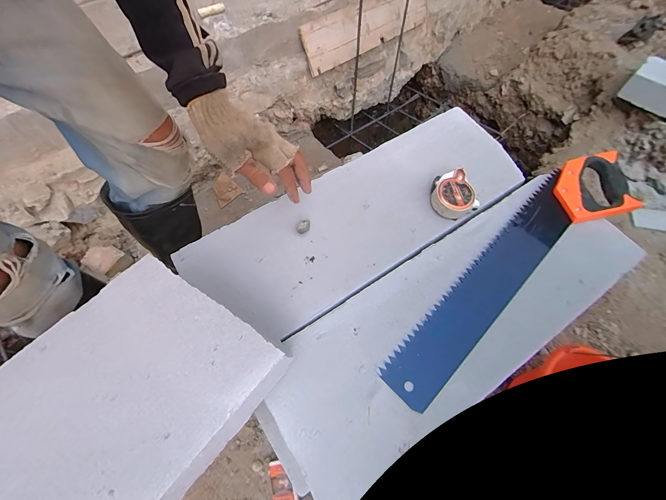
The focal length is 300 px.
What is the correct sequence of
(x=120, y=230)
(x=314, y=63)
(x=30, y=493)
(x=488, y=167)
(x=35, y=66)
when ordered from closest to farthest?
(x=30, y=493) → (x=35, y=66) → (x=488, y=167) → (x=120, y=230) → (x=314, y=63)

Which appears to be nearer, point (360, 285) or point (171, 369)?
point (171, 369)

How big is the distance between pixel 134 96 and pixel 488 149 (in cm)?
56.6

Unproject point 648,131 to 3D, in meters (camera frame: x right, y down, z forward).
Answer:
(1.507, -0.564, 1.455)

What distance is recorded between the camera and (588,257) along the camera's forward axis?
1.584 feet

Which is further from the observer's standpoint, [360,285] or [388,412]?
[360,285]

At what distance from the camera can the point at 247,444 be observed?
27.83 inches

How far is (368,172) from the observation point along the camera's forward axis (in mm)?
534

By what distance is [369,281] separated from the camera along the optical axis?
461 millimetres

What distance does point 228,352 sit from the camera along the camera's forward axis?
31.2 cm

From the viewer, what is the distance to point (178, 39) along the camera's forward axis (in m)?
0.326

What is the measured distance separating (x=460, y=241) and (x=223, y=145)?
1.224 ft

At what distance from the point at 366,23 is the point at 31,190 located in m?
1.510

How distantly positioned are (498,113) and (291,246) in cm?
200.6

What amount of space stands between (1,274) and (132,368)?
0.735 feet

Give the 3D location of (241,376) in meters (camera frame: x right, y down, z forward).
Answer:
(-0.090, 0.125, 0.301)

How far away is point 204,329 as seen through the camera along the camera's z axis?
32.1 cm

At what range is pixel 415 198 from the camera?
51.4 centimetres

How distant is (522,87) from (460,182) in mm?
1723

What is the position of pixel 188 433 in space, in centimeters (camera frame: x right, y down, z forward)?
(-13.1, 16.6, 27.5)

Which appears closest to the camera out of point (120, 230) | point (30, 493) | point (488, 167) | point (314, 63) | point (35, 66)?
point (30, 493)

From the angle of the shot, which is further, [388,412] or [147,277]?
[388,412]

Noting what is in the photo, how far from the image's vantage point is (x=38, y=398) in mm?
280
